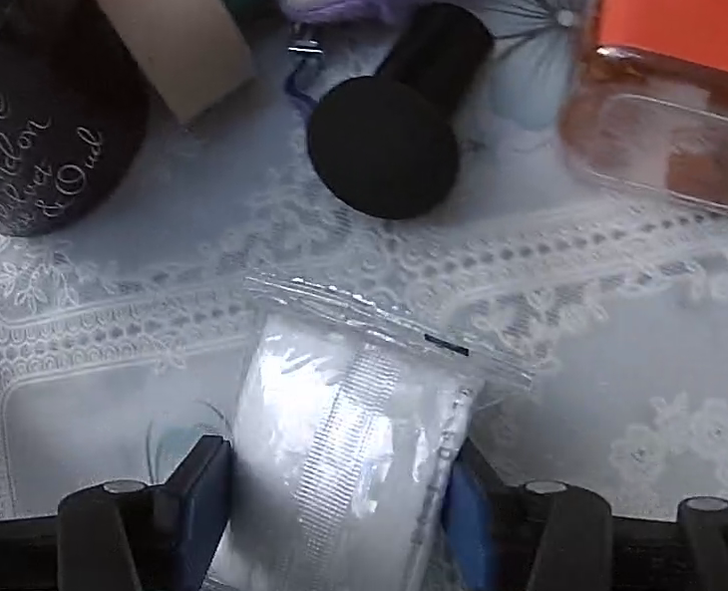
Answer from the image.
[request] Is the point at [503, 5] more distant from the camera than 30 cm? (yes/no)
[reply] No
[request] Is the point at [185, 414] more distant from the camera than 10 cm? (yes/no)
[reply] Yes
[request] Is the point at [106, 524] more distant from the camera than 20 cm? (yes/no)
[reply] No
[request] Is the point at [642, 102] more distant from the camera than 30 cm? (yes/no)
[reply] No
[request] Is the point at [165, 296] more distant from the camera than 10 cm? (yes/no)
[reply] Yes
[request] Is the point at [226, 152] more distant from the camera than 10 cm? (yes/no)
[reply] Yes
